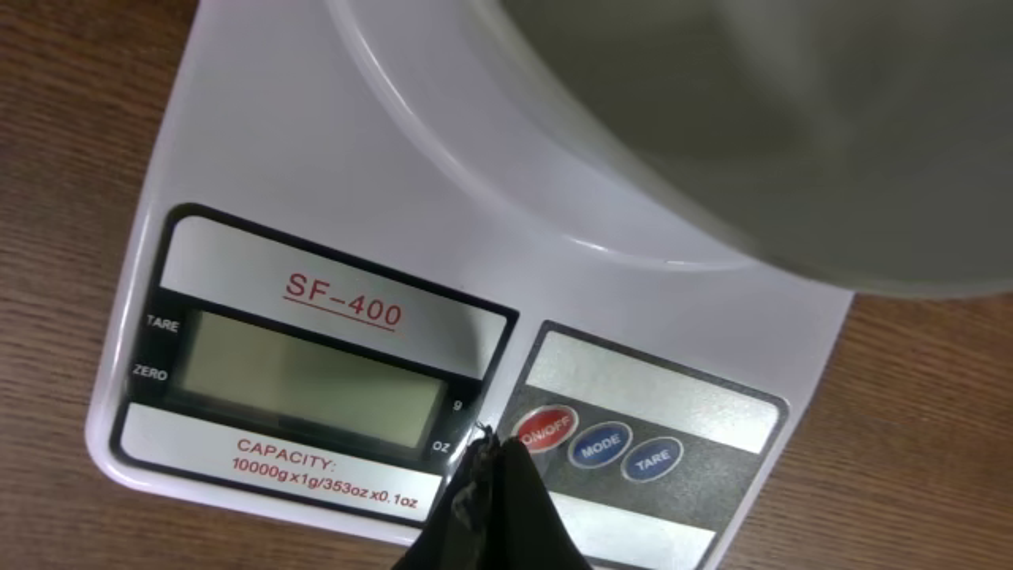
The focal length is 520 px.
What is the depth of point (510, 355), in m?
0.111
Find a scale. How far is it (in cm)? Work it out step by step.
Pixel: (402, 282)
Edges: (137, 209), (822, 367)
Size in pixels = sqrt((822 - 137)^2 + (367 - 209)^2) = 703 px
Actual size: about 15.4 cm
Depth = focal length * actual size / size in pixels = 520 * 15.4 / 703 = 11.4 cm
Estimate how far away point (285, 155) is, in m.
0.095
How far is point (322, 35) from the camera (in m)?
0.091
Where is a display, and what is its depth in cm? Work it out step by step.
Pixel: (258, 369)
Edges: (191, 350), (430, 419)
Size in pixels = sqrt((430 - 191)^2 + (419 - 350)^2) = 249 px
Actual size: about 4.9 cm
Depth = focal length * actual size / size in pixels = 520 * 4.9 / 249 = 10.2 cm
